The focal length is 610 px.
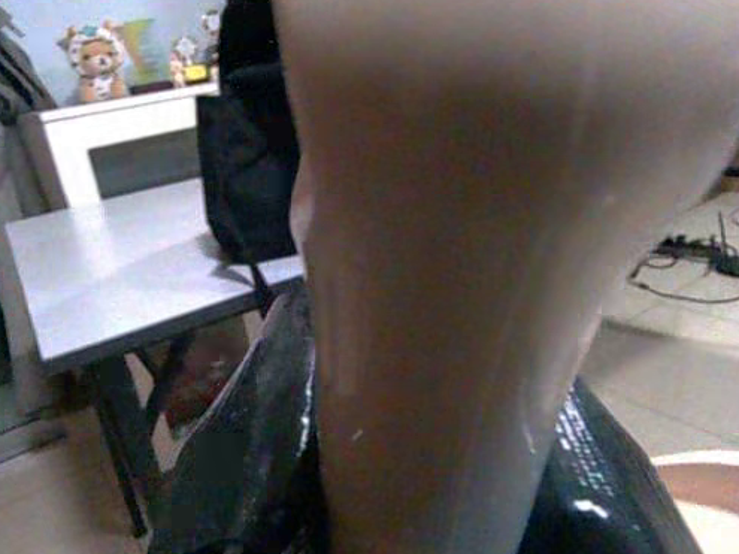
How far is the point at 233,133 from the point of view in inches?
23.08

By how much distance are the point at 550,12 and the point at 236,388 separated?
49mm

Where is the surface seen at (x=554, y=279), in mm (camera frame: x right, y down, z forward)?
(17, 0, 57)

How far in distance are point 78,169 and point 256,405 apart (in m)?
1.059

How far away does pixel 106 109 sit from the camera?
0.993 m

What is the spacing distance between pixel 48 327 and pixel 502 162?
583mm

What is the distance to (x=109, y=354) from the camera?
509 mm

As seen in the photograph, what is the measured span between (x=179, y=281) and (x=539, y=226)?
588 millimetres

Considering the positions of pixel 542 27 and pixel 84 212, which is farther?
pixel 84 212

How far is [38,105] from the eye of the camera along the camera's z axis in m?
1.195

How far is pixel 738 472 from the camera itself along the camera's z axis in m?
0.557

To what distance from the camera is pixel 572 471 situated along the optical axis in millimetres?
61

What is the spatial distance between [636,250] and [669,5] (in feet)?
0.077

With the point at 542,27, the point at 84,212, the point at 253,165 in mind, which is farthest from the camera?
the point at 84,212

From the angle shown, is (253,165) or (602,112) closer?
(602,112)

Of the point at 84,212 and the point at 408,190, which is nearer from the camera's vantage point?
the point at 408,190

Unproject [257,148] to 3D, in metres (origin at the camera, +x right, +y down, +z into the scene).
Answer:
(-0.109, -0.124, 0.584)

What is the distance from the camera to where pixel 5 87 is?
1.146m

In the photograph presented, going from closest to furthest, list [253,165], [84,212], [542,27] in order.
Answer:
[542,27] → [253,165] → [84,212]

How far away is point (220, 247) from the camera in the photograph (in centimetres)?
68.5

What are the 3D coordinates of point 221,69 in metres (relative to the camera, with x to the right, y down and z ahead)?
(-0.150, -0.210, 0.603)

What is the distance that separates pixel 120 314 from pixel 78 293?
0.098m

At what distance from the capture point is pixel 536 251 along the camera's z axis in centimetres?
5.6
